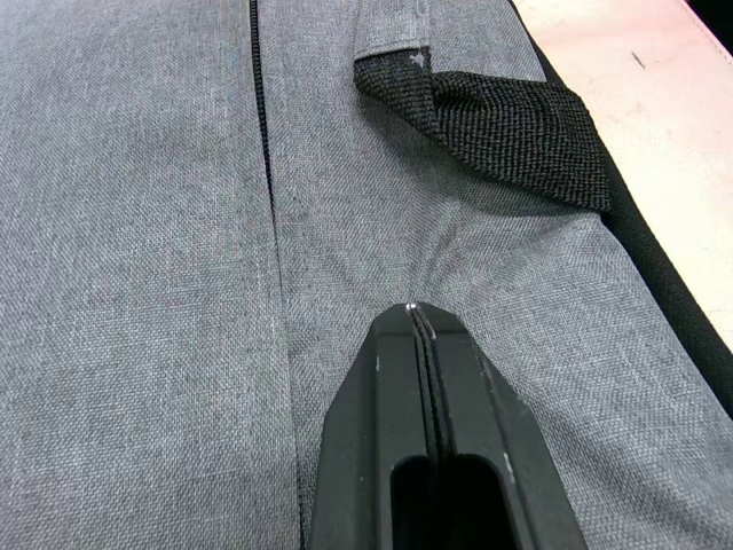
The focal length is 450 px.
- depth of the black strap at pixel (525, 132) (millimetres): 113
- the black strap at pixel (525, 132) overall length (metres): 0.07
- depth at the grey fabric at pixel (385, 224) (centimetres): 11
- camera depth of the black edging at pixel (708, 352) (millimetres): 95
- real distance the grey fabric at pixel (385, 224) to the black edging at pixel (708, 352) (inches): 3
